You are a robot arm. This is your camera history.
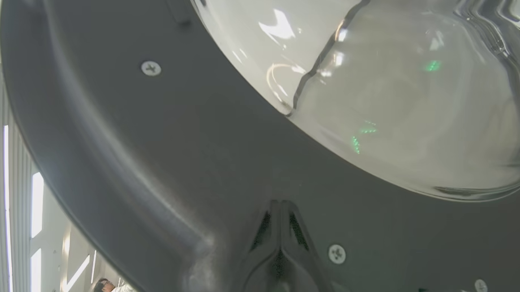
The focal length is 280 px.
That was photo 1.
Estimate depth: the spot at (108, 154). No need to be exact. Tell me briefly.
Close to 112 millimetres.

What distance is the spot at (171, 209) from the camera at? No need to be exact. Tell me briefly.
Around 108 millimetres.

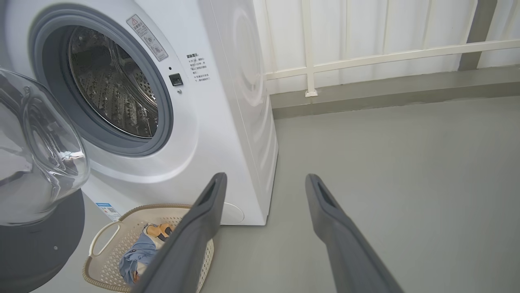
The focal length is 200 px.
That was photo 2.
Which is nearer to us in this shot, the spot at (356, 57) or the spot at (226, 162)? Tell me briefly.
The spot at (226, 162), I think.

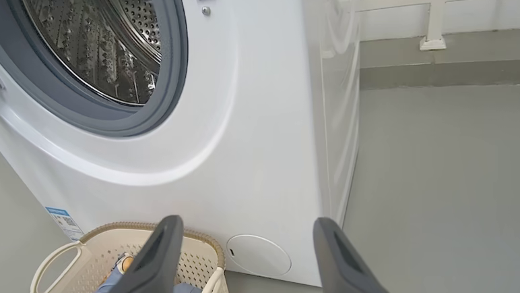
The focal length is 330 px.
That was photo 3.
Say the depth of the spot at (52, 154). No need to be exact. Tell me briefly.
528 millimetres or so.

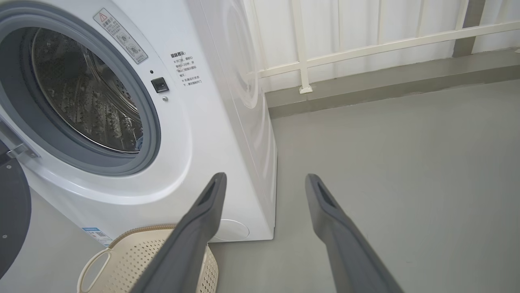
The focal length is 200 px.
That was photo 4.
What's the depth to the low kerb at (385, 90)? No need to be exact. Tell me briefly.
Somewhere near 987 millimetres.

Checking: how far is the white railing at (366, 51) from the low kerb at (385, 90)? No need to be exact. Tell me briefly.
Best guess: 218 millimetres.

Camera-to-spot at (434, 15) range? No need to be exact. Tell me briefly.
The spot at (434, 15) sits about 873 millimetres away.

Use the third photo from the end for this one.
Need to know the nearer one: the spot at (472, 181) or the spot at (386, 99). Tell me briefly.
It looks like the spot at (472, 181) is nearer.

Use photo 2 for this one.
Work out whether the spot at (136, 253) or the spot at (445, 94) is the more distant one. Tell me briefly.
The spot at (445, 94) is the more distant one.

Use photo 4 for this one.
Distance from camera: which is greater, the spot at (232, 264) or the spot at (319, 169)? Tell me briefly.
Farther: the spot at (319, 169)

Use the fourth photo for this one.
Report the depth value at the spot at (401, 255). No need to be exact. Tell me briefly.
Somewhere near 438 millimetres.

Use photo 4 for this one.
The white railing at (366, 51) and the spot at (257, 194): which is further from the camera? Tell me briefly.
the white railing at (366, 51)

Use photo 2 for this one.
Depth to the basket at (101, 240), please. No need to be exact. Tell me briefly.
510 millimetres or so.

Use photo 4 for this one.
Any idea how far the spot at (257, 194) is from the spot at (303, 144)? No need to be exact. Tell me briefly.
Around 495 millimetres, point to point.

